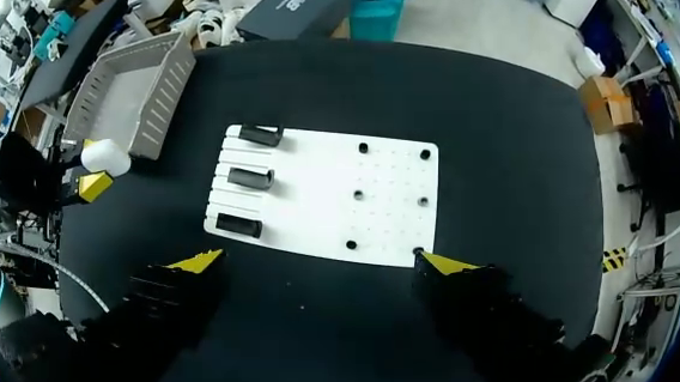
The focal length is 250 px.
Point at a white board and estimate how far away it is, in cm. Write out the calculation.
Pixel: (310, 213)
Edge pixels: (316, 255), (329, 133)
Size in pixels = √((329 − 316)² + (255 − 133)²) = 123 px
Real size ≈ 15.8 cm
Distance from the camera = focal length × real size / size in pixels = 250 × 15.8 / 123 = 32.1 cm
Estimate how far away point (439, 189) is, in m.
0.30
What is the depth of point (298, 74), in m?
0.38
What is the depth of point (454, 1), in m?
1.43
